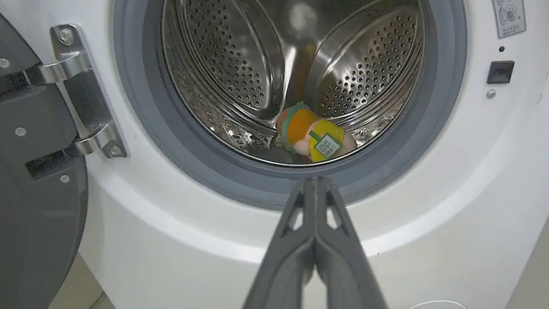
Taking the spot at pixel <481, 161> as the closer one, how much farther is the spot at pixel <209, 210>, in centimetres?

9.0

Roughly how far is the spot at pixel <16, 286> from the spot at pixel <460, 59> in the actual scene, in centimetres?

48.6

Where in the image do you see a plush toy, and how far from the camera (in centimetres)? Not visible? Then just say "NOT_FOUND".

<312, 136>, 60.3 cm

